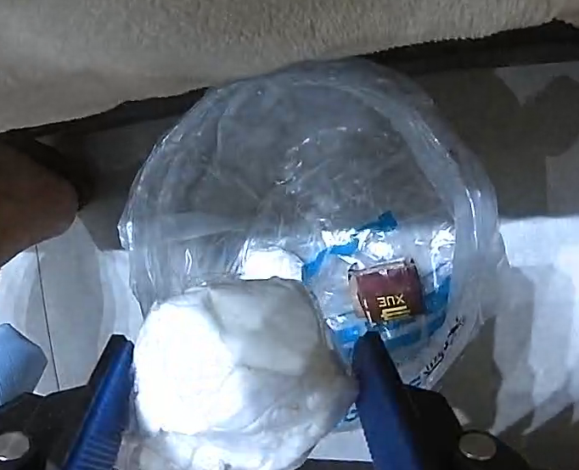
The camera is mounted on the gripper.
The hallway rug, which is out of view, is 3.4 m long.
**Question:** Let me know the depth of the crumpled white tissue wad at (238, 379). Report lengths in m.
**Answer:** 0.099 m

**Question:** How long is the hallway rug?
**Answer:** 3.4 m

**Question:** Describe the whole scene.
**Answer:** A gripper holds a crumpled white wad above an open clear plastic bag on a pale floor. Inside the bag are a small dark reddish-brown wrapper and some blue and white packaging. A beige, fuzzy surface runs along the top of the view.

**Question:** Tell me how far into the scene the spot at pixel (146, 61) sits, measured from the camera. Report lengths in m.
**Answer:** 0.129 m

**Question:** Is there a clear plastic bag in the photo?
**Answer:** Yes, there is.

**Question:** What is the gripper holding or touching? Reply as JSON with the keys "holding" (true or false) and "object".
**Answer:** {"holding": true, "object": "crumpled white wad"}

